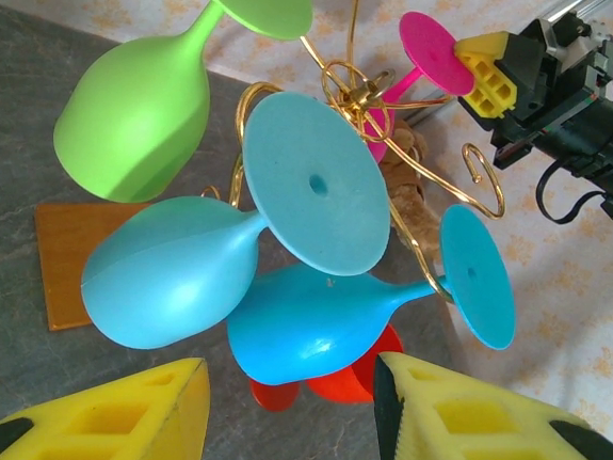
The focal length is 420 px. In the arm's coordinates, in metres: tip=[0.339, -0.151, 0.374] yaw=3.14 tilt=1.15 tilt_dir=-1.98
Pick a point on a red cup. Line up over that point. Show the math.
Red cup: at (348, 385)
Going straight down, the gripper lands at: (2, 445)
Error right in the image ≈ 0.236 m
Error up in the image ≈ 0.049 m
Image right, in the arm's axes = (cos(yaw), sin(yaw)) = (cos(3.14), sin(3.14)) = (-1.000, 0.002)
Image up, in the arm's axes = (-sin(yaw), cos(yaw)) = (-0.002, -1.000)
Move = error right × image right + error up × image up = 0.236 × (-1.000, 0.002) + 0.049 × (-0.002, -1.000) = (-0.236, -0.049) m
Goal = tip + move = (0.339, -0.151) + (-0.236, -0.049) = (0.103, -0.200) m
Length of the move = √((-0.236)² + (-0.049)²) = 0.241 m
Lined up before the move (within 0.02 m)? 0.241 ≥ 0.02, so no
